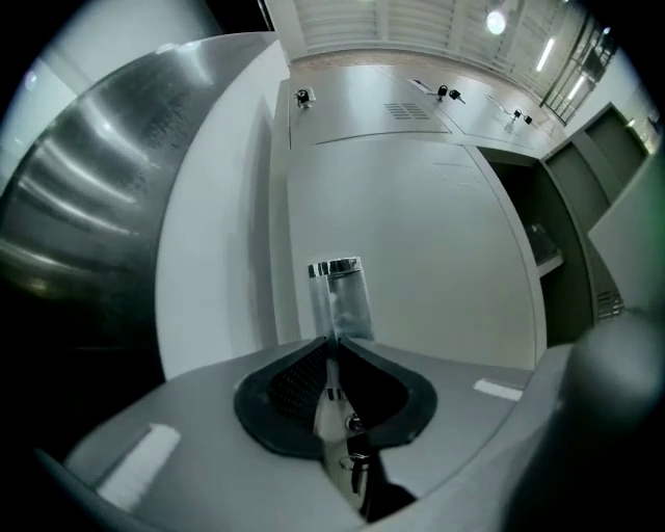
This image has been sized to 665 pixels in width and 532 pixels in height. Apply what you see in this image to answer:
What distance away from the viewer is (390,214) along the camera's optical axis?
145 mm

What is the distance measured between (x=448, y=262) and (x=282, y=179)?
200mm

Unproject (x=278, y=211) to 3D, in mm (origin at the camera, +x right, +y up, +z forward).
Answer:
(-59, 57, 161)

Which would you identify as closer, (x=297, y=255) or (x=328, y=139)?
(x=297, y=255)

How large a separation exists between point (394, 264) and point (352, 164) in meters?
0.123

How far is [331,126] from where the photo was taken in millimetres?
185

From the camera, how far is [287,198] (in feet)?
0.531

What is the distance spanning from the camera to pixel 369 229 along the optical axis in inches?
5.65

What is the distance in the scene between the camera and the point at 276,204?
0.537ft

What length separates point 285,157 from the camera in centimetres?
17.7

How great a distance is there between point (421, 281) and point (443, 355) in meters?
0.071

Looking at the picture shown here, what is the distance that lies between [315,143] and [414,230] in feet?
0.547

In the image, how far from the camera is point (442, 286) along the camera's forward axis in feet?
0.410

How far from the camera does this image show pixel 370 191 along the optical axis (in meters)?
0.152

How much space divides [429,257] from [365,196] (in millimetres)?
86

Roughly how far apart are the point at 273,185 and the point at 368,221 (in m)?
0.119

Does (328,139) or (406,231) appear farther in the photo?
(328,139)

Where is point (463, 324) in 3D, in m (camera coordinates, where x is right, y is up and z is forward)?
(0.121, -0.057, 0.115)

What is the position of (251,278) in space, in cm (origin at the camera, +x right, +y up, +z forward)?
(-8.0, -1.5, 14.5)

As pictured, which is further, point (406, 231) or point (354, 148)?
point (354, 148)

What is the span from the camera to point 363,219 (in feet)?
0.480
